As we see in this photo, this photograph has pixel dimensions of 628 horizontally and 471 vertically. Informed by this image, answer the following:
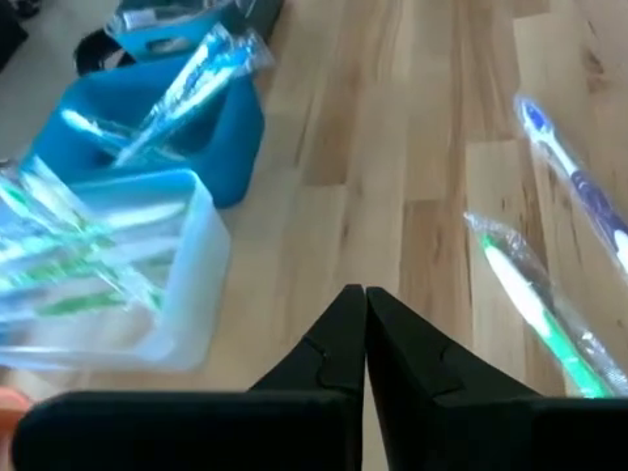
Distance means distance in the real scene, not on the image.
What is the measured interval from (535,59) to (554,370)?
0.261m

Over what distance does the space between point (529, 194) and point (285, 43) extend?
0.322m

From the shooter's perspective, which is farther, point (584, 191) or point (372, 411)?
point (584, 191)

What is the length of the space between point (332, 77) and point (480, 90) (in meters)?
0.142

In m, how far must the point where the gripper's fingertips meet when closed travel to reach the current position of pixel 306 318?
0.177

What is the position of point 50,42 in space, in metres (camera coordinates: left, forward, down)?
(1.877, 3.053, -1.376)

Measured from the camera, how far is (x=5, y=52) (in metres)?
3.065

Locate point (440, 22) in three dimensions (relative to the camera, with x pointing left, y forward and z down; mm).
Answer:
(-125, 415, -210)

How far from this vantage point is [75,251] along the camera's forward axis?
11.44 inches

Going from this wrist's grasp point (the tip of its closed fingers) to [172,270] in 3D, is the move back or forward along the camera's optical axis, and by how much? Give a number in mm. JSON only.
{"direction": "forward", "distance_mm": 140}

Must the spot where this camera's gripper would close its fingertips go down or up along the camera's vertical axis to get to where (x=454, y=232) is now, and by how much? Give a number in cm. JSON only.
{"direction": "up", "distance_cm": 2.2}

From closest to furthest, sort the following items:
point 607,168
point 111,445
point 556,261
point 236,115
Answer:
1. point 111,445
2. point 556,261
3. point 607,168
4. point 236,115

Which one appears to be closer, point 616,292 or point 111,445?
point 111,445

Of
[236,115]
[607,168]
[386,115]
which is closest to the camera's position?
[607,168]

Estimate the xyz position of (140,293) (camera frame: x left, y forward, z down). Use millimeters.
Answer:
(117, 289, 39)

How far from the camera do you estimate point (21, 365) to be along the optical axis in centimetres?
29.4

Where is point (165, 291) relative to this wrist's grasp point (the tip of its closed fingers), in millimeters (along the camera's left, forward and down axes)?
(97, 133, 11)

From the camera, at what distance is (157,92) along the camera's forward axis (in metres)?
0.409

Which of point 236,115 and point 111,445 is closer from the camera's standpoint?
point 111,445

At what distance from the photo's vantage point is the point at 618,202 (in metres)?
0.260

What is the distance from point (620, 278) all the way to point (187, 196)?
277mm

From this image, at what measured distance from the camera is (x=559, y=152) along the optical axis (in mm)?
288

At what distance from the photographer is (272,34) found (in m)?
0.495

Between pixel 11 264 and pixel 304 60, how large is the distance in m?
0.322

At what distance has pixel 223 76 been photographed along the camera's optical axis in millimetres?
341

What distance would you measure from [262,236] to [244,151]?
0.075m

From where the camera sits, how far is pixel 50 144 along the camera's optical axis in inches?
14.89
